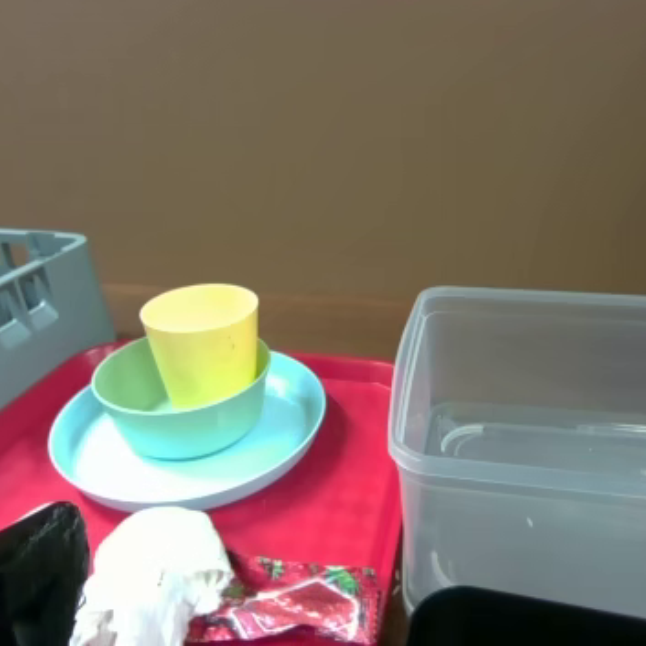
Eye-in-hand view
the cup at (200, 319) width estimate: 2.7 in.
lens-to-cup at (200, 319) distance: 15.4 in.
depth to the pale green bowl: 14.2 in.
dist the pale green bowl at (167, 432) to the cup at (200, 319): 3.0 in.
